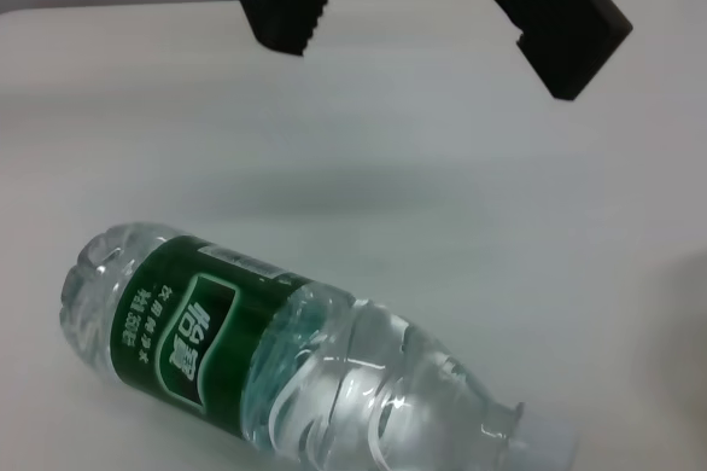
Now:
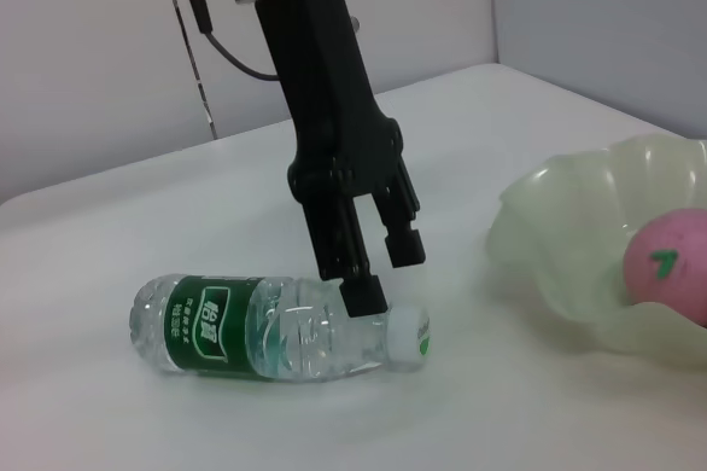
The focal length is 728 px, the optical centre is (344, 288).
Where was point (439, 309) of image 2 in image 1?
[578, 388]
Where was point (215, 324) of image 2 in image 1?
[197, 349]
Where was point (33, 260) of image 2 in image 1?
out of view
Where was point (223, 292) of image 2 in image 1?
[227, 294]
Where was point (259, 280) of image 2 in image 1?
[298, 286]
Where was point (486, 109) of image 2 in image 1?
[673, 48]
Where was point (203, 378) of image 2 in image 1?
[164, 405]
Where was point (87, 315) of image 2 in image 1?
[33, 228]
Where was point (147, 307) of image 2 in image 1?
[101, 271]
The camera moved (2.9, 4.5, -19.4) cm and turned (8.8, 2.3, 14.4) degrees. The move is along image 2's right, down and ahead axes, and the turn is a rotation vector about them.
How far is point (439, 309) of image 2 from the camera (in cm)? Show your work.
In image 1: (578, 388)
Lens distortion: small
Without the rotation = (578, 388) rotated by (-8.8, -2.3, -14.4) degrees = (584, 442)
Parallax in x = 584 - 439 = 145 px
Pixels from centre = 584 - 344 = 240 px
Depth = (focal length * move right - pixels from centre * move ahead) / parallax = (728 * 2.9 - 240 * (-19.4)) / 145 = (2111.2 - (-4656)) / 145 = 6767.2 / 145 = 46.7 cm
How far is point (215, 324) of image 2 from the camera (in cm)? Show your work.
In image 1: (197, 349)
Lens distortion: small
Without the rotation = (197, 349) rotated by (-8.8, -2.3, -14.4) degrees = (197, 504)
Parallax in y = 504 - 324 = 180 px
Pixels from centre = 504 - 288 = 216 px
Depth = (focal length * move down - pixels from centre * move ahead) / parallax = (728 * 4.5 - 216 * (-19.4)) / 180 = (3276 - (-4190.4)) / 180 = 7466.4 / 180 = 41.5 cm
